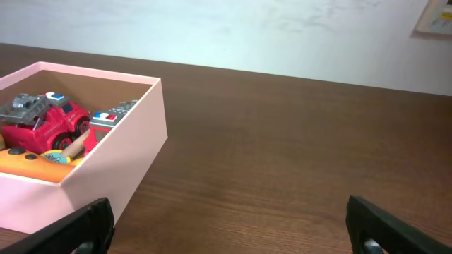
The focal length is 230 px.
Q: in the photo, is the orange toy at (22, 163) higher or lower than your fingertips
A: The orange toy at (22, 163) is higher in the photo.
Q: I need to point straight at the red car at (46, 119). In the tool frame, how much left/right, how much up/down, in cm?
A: To center the red car at (46, 119) on the tool axis, the gripper moves 23.0 centimetres left and 4.3 centimetres down.
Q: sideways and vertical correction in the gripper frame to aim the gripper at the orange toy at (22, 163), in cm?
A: It's 20.0 centimetres left and 5.6 centimetres down in the gripper's frame.
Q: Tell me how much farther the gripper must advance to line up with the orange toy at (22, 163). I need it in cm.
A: Still 11.6 centimetres.
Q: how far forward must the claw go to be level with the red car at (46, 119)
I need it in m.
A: 0.196 metres along the approach axis.
